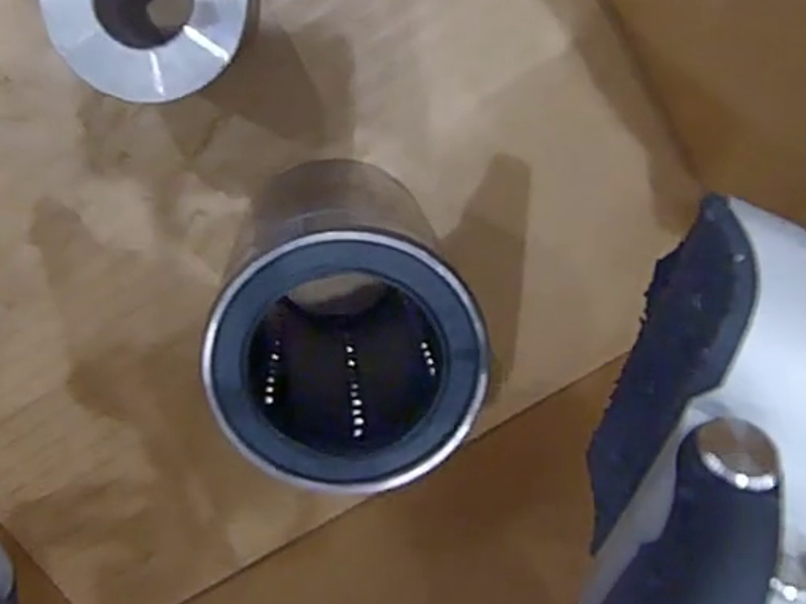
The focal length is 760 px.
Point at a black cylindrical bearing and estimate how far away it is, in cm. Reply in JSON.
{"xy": [348, 354], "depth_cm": 17.8}
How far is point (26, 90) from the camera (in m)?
0.188
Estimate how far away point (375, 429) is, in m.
0.146
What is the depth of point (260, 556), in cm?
22.7
